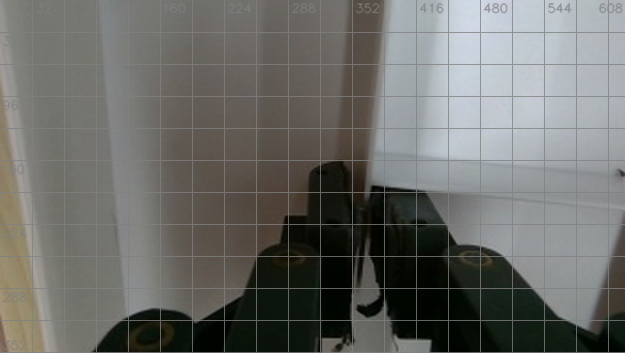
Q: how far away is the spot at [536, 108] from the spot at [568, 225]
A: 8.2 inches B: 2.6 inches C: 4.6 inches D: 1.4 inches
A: D
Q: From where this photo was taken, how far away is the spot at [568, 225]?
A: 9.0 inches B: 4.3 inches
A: B
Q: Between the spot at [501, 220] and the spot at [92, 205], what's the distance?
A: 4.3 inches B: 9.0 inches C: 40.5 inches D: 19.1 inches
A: A
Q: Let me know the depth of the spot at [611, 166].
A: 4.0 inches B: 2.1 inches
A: A
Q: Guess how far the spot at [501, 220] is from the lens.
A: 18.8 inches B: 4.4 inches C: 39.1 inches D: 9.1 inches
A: B
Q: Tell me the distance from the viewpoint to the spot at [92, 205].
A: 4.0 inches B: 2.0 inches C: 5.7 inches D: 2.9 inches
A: A
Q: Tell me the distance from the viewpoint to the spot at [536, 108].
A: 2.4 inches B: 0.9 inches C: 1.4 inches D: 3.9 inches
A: D
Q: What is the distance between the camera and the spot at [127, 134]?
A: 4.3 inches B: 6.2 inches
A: A
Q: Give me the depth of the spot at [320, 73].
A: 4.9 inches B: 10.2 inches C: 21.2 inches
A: A
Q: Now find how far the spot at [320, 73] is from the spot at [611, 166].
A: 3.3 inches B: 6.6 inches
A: A
